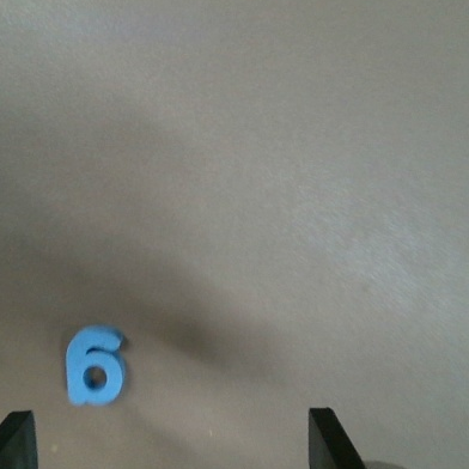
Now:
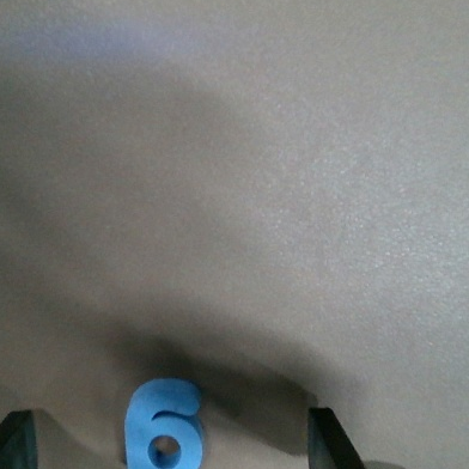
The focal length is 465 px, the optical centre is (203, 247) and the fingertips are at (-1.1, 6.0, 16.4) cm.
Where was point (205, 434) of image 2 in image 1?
[125, 365]
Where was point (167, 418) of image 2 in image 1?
[97, 353]
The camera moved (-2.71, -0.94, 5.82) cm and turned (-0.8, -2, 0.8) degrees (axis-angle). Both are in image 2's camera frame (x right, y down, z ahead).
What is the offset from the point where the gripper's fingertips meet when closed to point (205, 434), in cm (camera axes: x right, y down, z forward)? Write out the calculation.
In image 1: (125, 365)
Lens distortion: small
Corrected for the turn = (125, 365) rotated by (0.8, 2, -0.8) degrees = (143, 358)
Parallax in y = 358 − 434 = -76 px
Pixels from centre = 358 − 247 = 111 px
Depth = (focal length × move down − pixels from centre × move ahead) ÷ parallax = (465 × (-0.94) − 111 × 5.82) ÷ (-76) = (-437.1 − 646.02) ÷ (-76) = -1083.12 ÷ (-76) = 14.3 cm
Right of the camera = (x − centre x) × depth ÷ focal length = (205 − 203) × 14.3 ÷ 465 = 0.1 cm
Down from the camera = (y − centre y) × depth ÷ focal length = (434 − 247) × 14.3 ÷ 465 = 5.8 cm
From the fingertips = (right, down, depth) − fingertips = (0.1, 5.8, 14.3) − (-1.1, 6.0, 16.4) = (1.2, -0.2, -2.1) cm
Between the fingers? yes
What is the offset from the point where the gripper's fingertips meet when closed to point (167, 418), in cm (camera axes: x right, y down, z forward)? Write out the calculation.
In image 1: (97, 353)
Lens distortion: small
Corrected for the turn = (97, 353) rotated by (0.8, 2, -0.8) degrees = (116, 347)
Parallax in y = 347 − 418 = -71 px
Pixels from centre = 347 − 247 = 100 px
Depth = (focal length × move down − pixels from centre × move ahead) ÷ parallax = (465 × (-0.94) − 100 × 5.82) ÷ (-71) = (-437.1 − 582) ÷ (-71) = -1019.1 ÷ (-71) = 14.4 cm
Right of the camera = (x − centre x) × depth ÷ focal length = (167 − 203) × 14.4 ÷ 465 = -1.1 cm
Down from the camera = (y − centre y) × depth ÷ focal length = (418 − 247) × 14.4 ÷ 465 = 5.3 cm
From the fingertips = (right, down, depth) − fingertips = (-1.1, 5.3, 14.4) − (-1.1, 6.0, 16.4) = (0.0, -0.7, -2.0) cm
Between the fingers? yes
